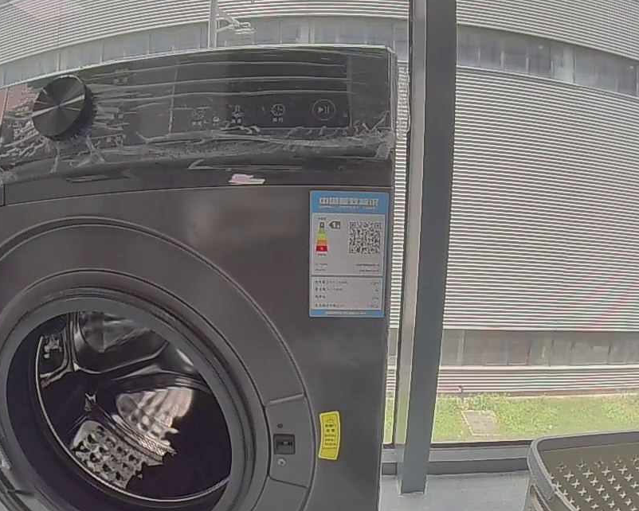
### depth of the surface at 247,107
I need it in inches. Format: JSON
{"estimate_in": 13.5}

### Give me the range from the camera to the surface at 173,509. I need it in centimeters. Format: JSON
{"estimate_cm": 45.6}

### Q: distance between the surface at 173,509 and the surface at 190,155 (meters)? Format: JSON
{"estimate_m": 0.430}

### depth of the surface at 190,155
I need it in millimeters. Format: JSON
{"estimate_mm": 346}

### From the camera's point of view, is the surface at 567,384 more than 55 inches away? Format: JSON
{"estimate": false}

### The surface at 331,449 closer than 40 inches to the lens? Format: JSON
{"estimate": true}

